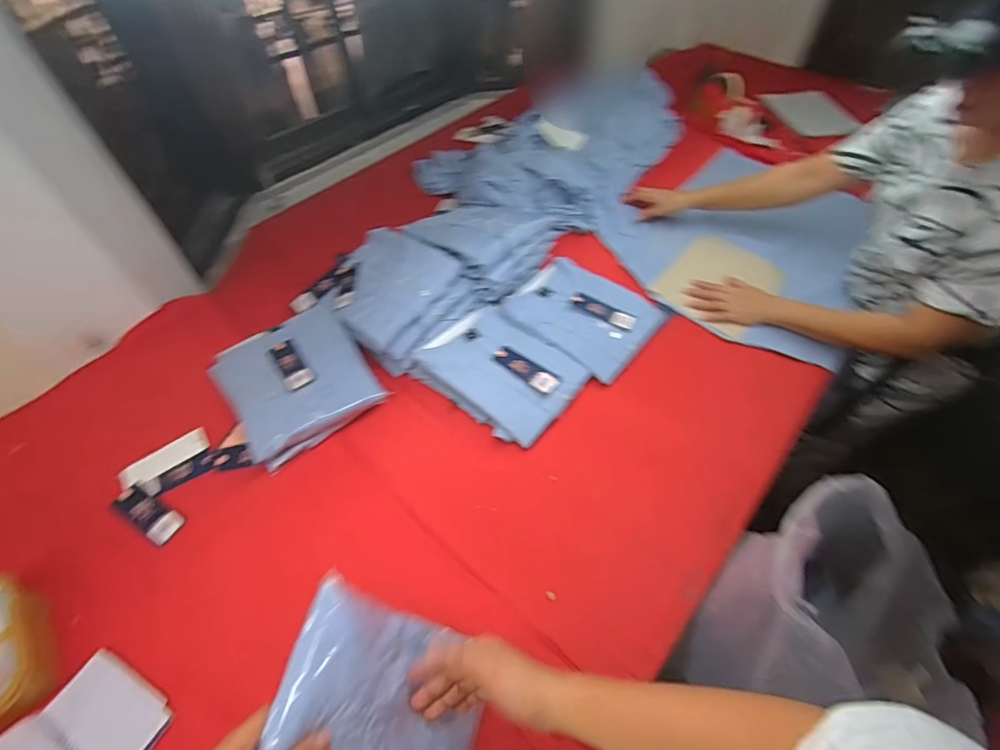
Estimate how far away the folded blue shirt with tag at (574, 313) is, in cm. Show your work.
Opposite edges: (532, 277), (640, 350)
Physical span ~ 25.5 cm
Span in pixels = sqrt((640 - 532)**2 + (350 - 277)**2) = 130 px
Focal length ~ 450 px
Distance from the camera = focal length * physical span / span in pixels = 450 * 25.5 / 130 = 88.3 cm
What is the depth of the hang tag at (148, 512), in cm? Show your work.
Opposite edges: (125, 493), (174, 536)
Physical span ~ 9.9 cm
Span in pixels = sqrt((174 - 125)**2 + (536 - 493)**2) = 65 px
Distance from the camera = focal length * physical span / span in pixels = 450 * 9.9 / 65 = 68.5 cm
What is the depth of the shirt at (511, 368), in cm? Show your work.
Opposite edges: (440, 333), (558, 417)
Physical span ~ 25.8 cm
Span in pixels = sqrt((558 - 440)**2 + (417 - 333)**2) = 145 px
Distance from the camera = focal length * physical span / span in pixels = 450 * 25.8 / 145 = 80.1 cm
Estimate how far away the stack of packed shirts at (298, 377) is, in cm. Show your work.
Opposite edges: (236, 418), (358, 346)
Physical span ~ 24.5 cm
Span in pixels = sqrt((358 - 236)**2 + (418 - 346)**2) = 142 px
Distance from the camera = focal length * physical span / span in pixels = 450 * 24.5 / 142 = 77.6 cm
